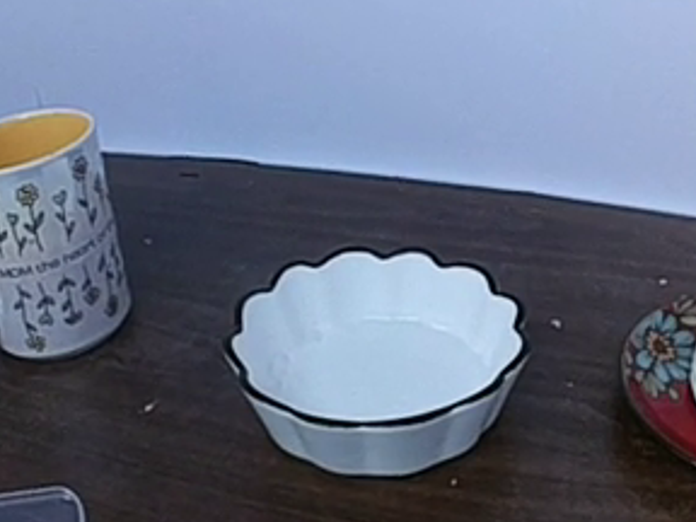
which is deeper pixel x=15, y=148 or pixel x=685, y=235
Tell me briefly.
Of pixel x=15, y=148 and pixel x=685, y=235, the one farther from the camera is pixel x=685, y=235.

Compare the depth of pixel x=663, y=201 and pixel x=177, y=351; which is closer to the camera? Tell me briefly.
Between pixel x=663, y=201 and pixel x=177, y=351, the one that comes first in depth is pixel x=177, y=351.

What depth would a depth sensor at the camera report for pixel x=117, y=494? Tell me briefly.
Pixel x=117, y=494 has a depth from the camera of 0.35 meters.

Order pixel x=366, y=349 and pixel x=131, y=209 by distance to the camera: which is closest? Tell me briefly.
In the depth comparison of pixel x=366, y=349 and pixel x=131, y=209, the closer one is pixel x=366, y=349.

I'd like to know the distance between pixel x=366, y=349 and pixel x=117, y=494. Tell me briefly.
The distance from pixel x=366, y=349 to pixel x=117, y=494 is 0.15 meters.

